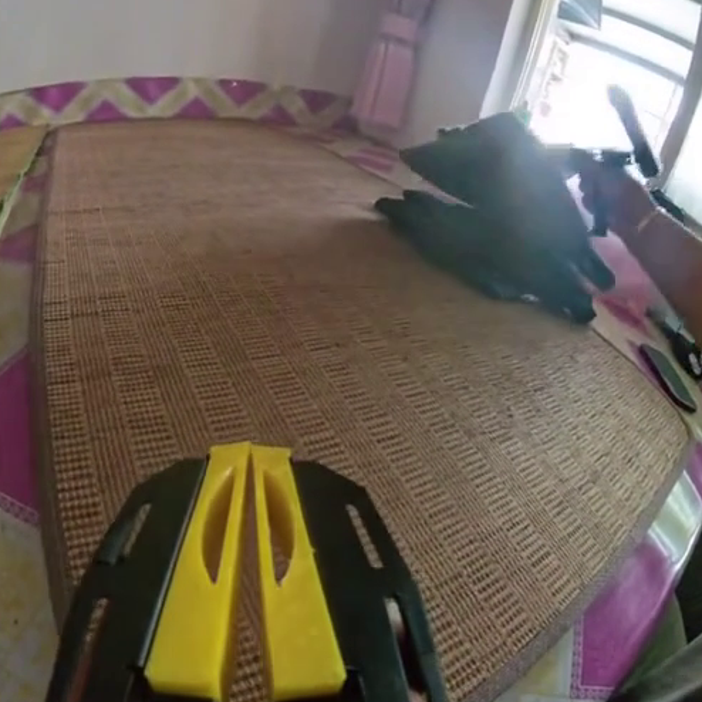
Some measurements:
range to point column 226, row 375: 39 centimeters
closer: point column 387, row 128 or the woven straw mat at pixel column 309, row 317: the woven straw mat at pixel column 309, row 317
camera range to point column 328, row 645: 6 centimeters
